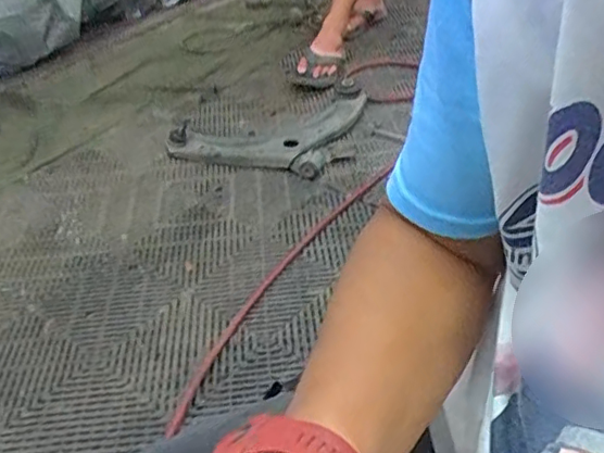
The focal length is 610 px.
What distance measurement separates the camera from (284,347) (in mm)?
1003

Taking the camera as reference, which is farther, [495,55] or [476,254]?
[476,254]

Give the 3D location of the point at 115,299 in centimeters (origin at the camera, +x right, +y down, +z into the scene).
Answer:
(-34.0, 13.3, 112.0)

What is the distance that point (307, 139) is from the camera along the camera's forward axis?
4.647 ft

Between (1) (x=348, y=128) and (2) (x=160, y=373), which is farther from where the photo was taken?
(1) (x=348, y=128)

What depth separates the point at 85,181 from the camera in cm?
141.0

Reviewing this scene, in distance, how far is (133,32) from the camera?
6.632 feet

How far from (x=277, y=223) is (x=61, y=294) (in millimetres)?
431

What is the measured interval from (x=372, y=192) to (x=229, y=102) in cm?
54.3

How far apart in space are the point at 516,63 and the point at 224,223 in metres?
1.014

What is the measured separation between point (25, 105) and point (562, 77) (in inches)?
70.26

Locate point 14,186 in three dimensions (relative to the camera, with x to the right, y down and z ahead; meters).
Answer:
(-0.678, -0.095, 1.445)

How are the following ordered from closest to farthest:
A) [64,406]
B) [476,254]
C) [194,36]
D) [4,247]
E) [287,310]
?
[476,254], [64,406], [287,310], [4,247], [194,36]

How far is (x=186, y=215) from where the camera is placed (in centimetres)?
129.0

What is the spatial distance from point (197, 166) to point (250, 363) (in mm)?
581

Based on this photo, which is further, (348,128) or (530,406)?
(348,128)

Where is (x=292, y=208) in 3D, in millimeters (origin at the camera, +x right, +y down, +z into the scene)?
(-19, -38, 1278)

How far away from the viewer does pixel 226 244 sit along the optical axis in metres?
1.212

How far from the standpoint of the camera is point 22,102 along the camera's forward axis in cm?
176.9

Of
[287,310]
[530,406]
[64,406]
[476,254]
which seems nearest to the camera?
[530,406]

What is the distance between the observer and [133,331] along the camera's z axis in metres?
1.053

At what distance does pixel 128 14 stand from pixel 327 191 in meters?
1.140

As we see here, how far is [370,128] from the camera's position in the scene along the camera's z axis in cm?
147.5
